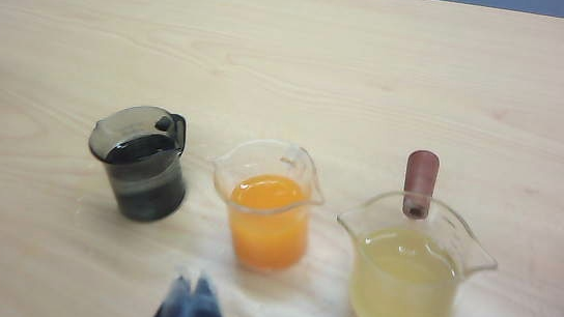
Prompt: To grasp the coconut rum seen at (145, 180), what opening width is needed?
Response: My estimate is 4.7cm.

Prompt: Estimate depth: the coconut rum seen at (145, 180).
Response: Close to 30.9cm.

